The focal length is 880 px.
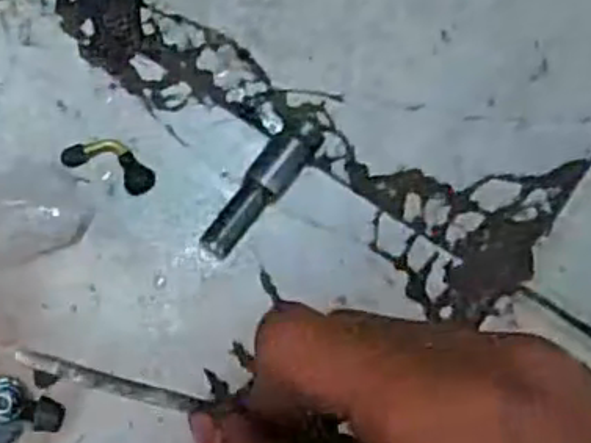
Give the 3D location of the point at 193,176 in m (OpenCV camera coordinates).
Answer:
(-0.054, -0.024, 0.459)

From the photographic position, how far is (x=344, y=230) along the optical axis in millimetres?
466

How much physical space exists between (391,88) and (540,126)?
2.97 inches

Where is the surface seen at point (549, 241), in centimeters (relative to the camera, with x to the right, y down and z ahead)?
(12.1, 1.0, 47.8)

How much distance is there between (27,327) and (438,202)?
0.716 feet

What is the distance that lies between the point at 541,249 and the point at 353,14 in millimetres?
152

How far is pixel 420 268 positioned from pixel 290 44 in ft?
0.44

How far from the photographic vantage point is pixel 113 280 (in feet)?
1.47

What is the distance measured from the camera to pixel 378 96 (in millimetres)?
473

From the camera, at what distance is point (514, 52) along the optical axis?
0.48 m

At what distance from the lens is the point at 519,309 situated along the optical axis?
0.47m

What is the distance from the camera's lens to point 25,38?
457mm

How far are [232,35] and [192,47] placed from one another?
0.02m

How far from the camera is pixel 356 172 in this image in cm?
47.0

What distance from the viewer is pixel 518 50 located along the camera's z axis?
0.48 metres

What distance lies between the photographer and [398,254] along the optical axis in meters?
0.47

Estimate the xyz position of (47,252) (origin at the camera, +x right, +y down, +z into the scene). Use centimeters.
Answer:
(-12.7, 1.6, 43.7)

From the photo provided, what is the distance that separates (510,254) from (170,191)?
17.2 centimetres
